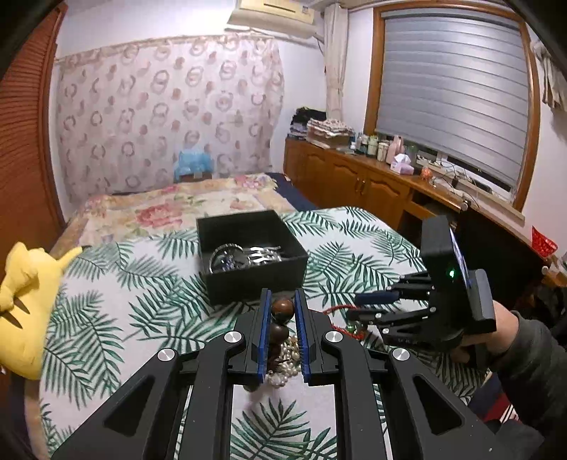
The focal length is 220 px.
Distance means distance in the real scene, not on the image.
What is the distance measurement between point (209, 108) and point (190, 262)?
193.9 centimetres

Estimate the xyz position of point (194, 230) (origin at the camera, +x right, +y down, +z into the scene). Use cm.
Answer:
(-16.7, -1.9, 38.6)

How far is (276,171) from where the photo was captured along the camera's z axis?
236.1 cm

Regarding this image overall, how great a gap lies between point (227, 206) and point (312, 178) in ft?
3.501

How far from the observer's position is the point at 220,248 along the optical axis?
0.304m

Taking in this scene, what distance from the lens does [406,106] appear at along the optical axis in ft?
4.426

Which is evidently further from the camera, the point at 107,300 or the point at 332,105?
the point at 332,105

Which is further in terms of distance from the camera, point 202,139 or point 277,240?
point 202,139

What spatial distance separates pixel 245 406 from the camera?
0.516 ft

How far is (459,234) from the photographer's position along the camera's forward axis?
2.015 ft

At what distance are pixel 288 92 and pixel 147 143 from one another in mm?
1478

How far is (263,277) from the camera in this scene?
0.255 metres

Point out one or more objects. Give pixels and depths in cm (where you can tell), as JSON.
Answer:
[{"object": "wooden sideboard", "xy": [372, 180], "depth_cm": 136.5}, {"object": "black open box", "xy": [248, 255], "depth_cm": 31.2}, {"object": "yellow plush toy", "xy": [25, 304]}, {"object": "bed", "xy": [177, 208], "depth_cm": 107.2}, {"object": "brown wooden bead bracelet", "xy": [281, 309]}]

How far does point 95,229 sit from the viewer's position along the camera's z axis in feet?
2.594

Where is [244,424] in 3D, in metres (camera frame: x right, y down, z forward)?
(-0.034, 0.165, 0.141)

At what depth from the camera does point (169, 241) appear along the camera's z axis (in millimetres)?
349

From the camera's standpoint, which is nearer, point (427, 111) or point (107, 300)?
point (107, 300)

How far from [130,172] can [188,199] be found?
1.033 metres
